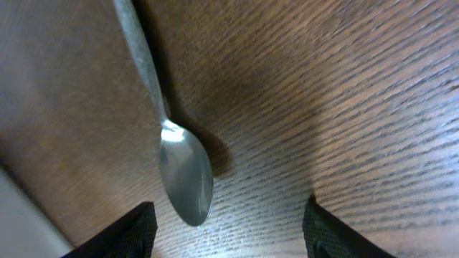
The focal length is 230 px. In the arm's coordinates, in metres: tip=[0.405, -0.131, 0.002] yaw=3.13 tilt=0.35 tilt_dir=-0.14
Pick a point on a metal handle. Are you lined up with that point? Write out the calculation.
Metal handle: pixel (126, 13)
Where the gripper would land: (237, 194)
Offset right in the image ≈ -0.047 m
Offset up in the image ≈ 0.075 m
Image right, in the arm's axes = (cos(yaw), sin(yaw)) = (cos(3.13), sin(3.13)) = (-1.000, 0.012)
Image up, in the arm's axes = (-sin(yaw), cos(yaw)) = (-0.012, -1.000)
Move = offset right × image right + offset up × image up = -0.047 × (-1.000, 0.012) + 0.075 × (-0.012, -1.000) = (0.046, -0.076) m
Target = tip + move = (0.405, -0.131) + (0.046, -0.076) = (0.451, -0.207) m
Length of the move = √(0.046² + (-0.076)²) = 0.089 m
Lined up (within 0.02 m)? 0.089 ≥ 0.02, so no
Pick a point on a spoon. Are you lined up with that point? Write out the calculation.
Spoon: pixel (185, 170)
Where the gripper would land: (237, 194)
Offset right in the image ≈ -0.024 m
Offset up in the image ≈ 0.010 m
Image right, in the arm's axes = (cos(yaw), sin(yaw)) = (cos(3.13), sin(3.13)) = (-1.000, 0.012)
Image up, in the arm's axes = (-sin(yaw), cos(yaw)) = (-0.012, -1.000)
Move = offset right × image right + offset up × image up = -0.024 × (-1.000, 0.012) + 0.010 × (-0.012, -1.000) = (0.024, -0.010) m
Target = tip + move = (0.405, -0.131) + (0.024, -0.010) = (0.429, -0.141) m
Length of the move = √(0.024² + (-0.010)²) = 0.026 m
Lined up (within 0.02 m)? 0.026 ≥ 0.02, so no
